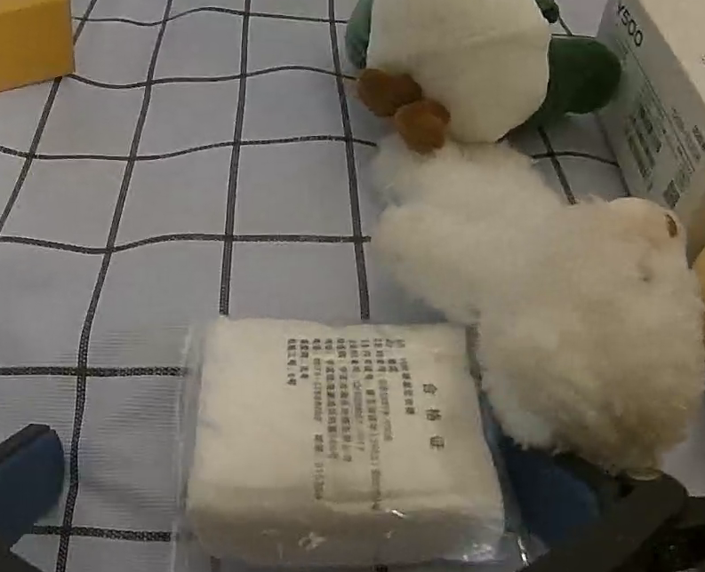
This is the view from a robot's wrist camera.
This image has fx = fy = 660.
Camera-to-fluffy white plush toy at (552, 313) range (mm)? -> 114mm
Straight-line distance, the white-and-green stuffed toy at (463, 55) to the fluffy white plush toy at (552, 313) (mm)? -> 82mm
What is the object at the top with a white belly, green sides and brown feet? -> A stuffed toy
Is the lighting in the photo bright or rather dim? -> Rather dim
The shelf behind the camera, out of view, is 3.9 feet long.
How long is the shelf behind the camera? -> The shelf behind the camera is 3.9 feet long.
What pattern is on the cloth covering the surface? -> A grid of dark lines
